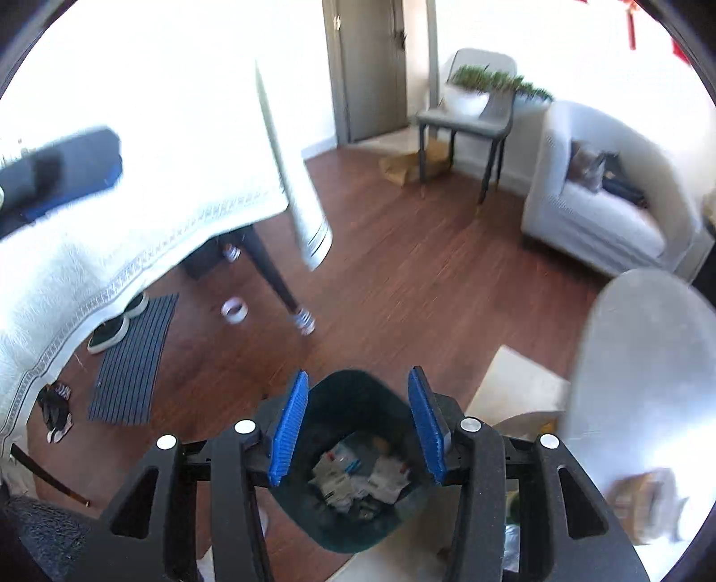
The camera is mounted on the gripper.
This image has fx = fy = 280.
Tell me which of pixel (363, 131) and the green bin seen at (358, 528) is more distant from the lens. pixel (363, 131)
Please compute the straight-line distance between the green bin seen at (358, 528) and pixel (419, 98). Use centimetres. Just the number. 319.8
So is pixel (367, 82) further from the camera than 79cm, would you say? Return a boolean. True
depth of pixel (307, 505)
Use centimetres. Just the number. 46.1
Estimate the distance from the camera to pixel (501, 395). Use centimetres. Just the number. 61.4
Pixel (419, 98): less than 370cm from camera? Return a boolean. True
